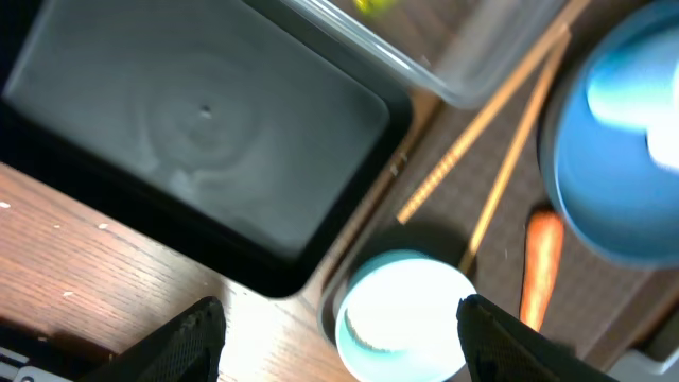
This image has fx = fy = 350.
Question: Report the distance the carrot at 545,224 lies ahead of the fingertips along the gripper's heading. Report lengths in cm.
Answer: I'd say 18.4 centimeters.

Question: Tell me if the carrot at 545,224 is further right than the fingers. Reply YES or NO.
Answer: YES.

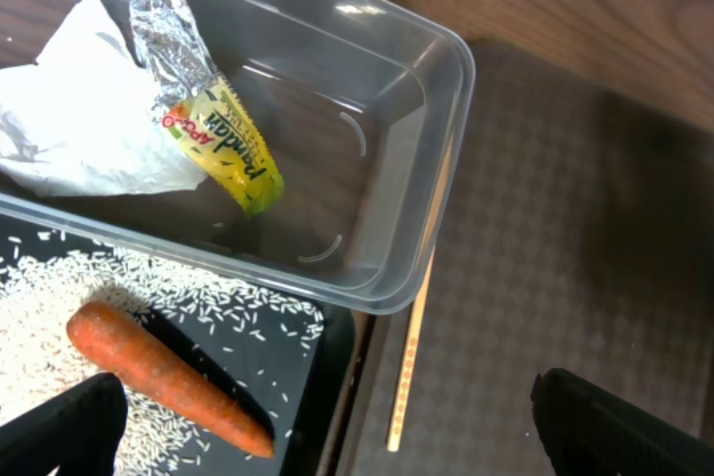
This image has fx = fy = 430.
Question: Report the distance the orange carrot at 124,351 lies ahead of the fingertips along the gripper's heading. Report lengths in cm.
Answer: I'd say 10.3 centimeters.

Question: Tell me if the white napkin at 53,114 is further right than the fingers. Reply YES or NO.
Answer: NO.

